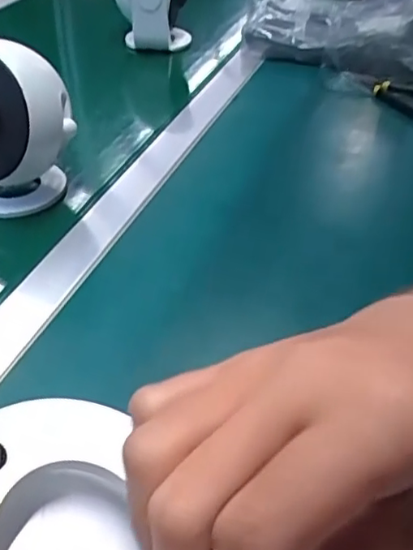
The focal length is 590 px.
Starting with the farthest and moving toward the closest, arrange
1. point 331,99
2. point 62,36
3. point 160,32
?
1. point 62,36
2. point 160,32
3. point 331,99

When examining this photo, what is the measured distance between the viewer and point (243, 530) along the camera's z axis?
0.12 metres

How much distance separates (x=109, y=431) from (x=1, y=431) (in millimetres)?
36

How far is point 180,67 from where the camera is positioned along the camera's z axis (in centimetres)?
83.1

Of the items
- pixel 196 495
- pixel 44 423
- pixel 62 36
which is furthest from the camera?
pixel 62 36

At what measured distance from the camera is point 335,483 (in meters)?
0.12

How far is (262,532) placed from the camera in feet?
0.38

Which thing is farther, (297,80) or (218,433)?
(297,80)

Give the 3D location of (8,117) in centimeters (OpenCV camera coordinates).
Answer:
(-15.5, -12.4, 46.3)

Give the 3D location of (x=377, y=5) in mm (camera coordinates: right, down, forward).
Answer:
(227, -358, 800)

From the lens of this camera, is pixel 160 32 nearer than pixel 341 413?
No

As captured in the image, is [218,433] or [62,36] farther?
[62,36]

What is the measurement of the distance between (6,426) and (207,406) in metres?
0.08

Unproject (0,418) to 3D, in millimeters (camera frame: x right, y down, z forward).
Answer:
(-64, 45, 183)

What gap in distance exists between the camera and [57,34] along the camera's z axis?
1288mm

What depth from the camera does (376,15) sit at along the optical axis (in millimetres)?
780

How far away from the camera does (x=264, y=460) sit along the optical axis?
12.5 centimetres

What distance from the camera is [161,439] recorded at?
0.13 m

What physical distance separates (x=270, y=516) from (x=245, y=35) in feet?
2.54

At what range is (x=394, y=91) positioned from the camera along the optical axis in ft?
2.44

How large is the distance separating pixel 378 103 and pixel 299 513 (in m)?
0.68

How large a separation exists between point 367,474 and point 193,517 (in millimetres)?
36

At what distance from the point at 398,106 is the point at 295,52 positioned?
15.9 centimetres
